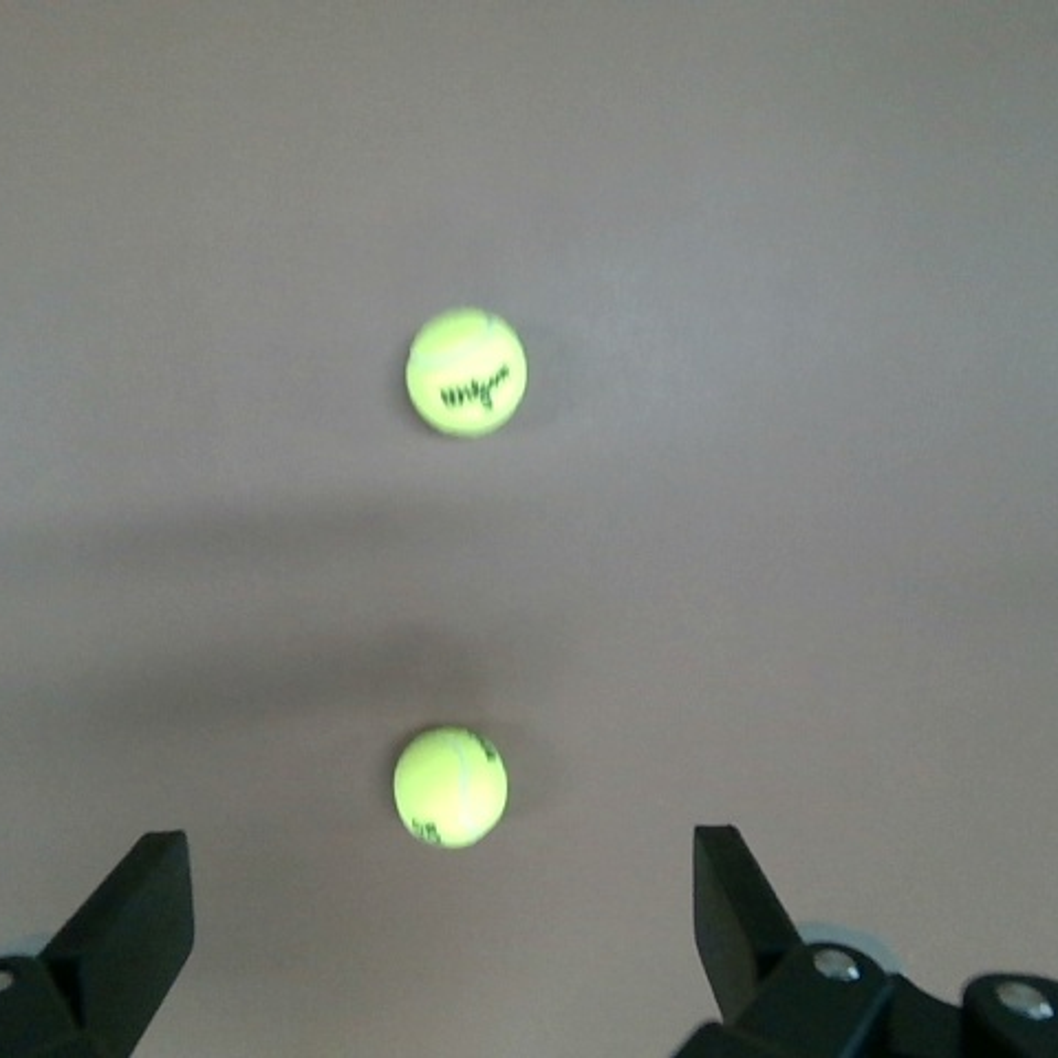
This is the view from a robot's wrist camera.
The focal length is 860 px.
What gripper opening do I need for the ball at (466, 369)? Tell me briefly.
It's about 65 millimetres across.
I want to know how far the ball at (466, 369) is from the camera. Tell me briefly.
Close to 455 millimetres.
